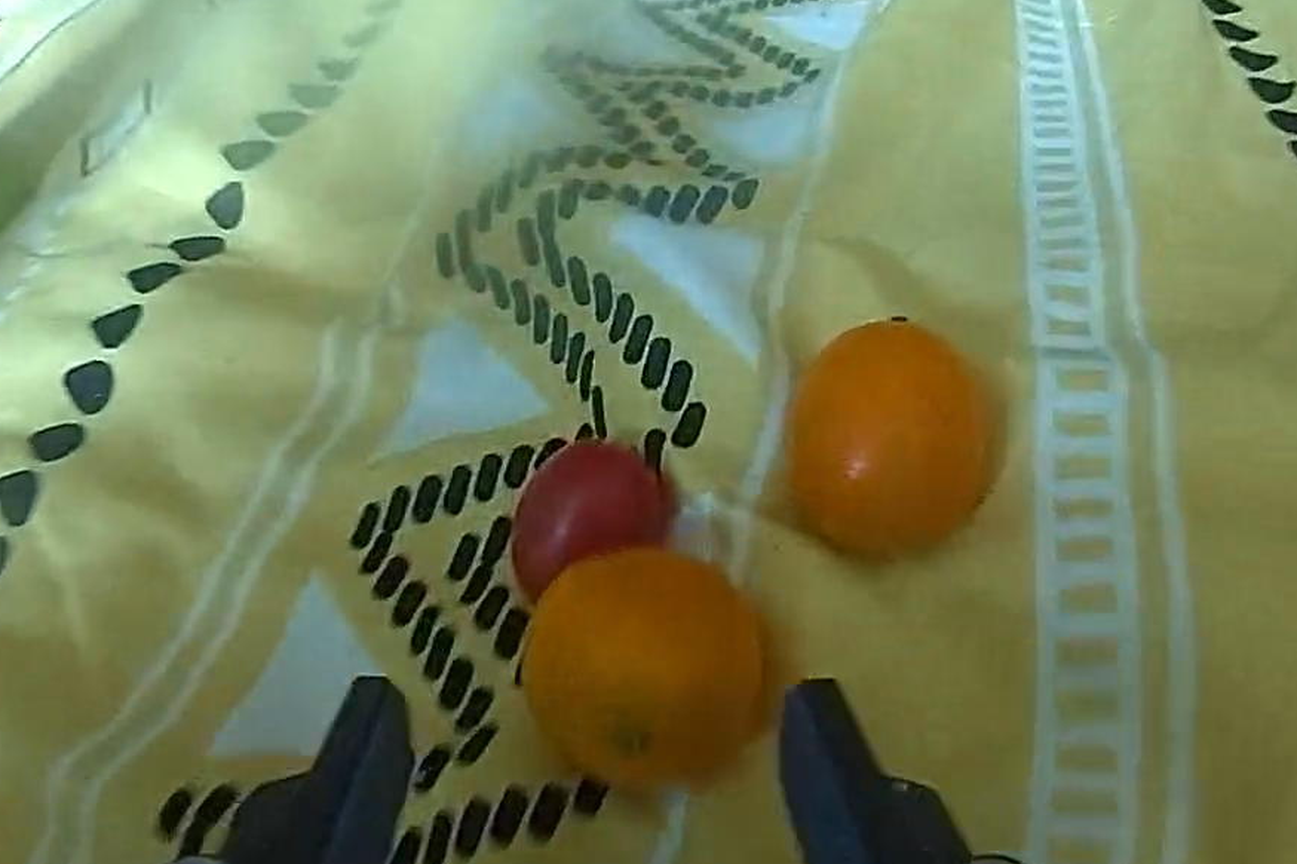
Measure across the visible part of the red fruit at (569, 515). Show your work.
True span ~ 2.8 cm
Edges: (512, 542), (661, 473)
Span in the image = sqrt((661 - 512)**2 + (542 - 473)**2) = 164 px
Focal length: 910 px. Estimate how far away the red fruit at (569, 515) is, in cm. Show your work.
Distance from the camera = focal length * true span / span in the image = 910 * 2.8 / 164 = 15.5 cm
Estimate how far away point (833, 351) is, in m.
0.150
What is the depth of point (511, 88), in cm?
21.3
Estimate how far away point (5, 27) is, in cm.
43.3
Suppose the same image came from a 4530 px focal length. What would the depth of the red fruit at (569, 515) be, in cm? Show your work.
Distance from the camera = focal length * true span / span in the image = 4530 * 2.8 / 164 = 77.3 cm
